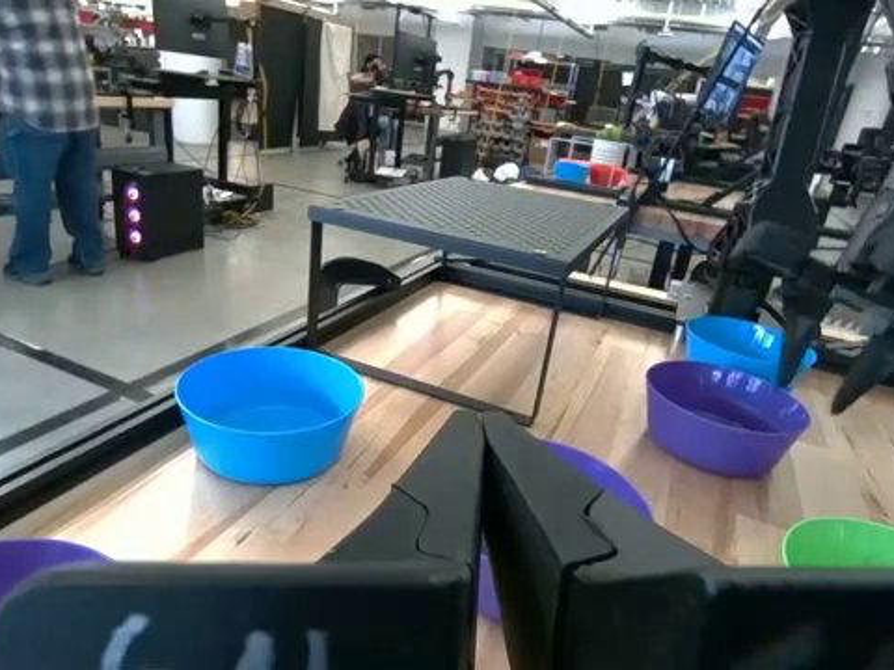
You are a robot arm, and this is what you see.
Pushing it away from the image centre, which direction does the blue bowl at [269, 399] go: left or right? left
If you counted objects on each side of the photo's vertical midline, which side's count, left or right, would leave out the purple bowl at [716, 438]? left
